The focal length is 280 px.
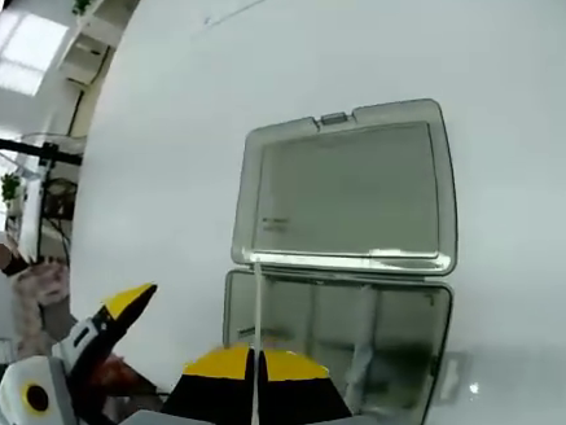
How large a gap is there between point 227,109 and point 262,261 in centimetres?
19.3

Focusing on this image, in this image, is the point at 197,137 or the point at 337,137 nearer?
the point at 337,137

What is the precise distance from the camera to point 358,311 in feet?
0.628

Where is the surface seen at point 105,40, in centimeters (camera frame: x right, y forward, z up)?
(-221.4, 248.5, 229.7)

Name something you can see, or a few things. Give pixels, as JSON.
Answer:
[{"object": "divider", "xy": [258, 298]}]

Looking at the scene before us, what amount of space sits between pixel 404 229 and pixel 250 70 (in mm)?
251

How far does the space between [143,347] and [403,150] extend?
0.405m

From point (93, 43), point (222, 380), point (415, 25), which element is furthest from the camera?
point (93, 43)

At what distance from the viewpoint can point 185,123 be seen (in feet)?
1.127

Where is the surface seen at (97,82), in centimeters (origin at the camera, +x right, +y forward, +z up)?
(-272.6, 310.8, 203.8)

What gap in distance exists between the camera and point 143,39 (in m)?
0.538

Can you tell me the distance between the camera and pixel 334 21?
0.245m

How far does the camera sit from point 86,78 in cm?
319.4

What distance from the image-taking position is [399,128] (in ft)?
0.571

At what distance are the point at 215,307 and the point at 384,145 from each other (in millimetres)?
220

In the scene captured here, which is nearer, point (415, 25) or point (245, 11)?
point (415, 25)

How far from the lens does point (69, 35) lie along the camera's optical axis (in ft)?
9.330

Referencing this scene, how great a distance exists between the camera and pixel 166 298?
310mm
